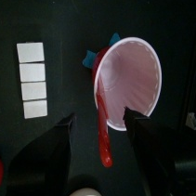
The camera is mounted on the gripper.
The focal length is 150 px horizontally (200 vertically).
Looking through the camera, the red utensil at x=103, y=121 is about 15.0 centimetres away.
From the camera's viewpoint, the farther of the red cup at x=132, y=79 and the white segmented block at x=33, y=79 is the red cup.
The distance from the camera to the point at x=148, y=104 is 23.7 centimetres.
In this image, the depth of the point at x=57, y=72 is roughly 27.6 centimetres.
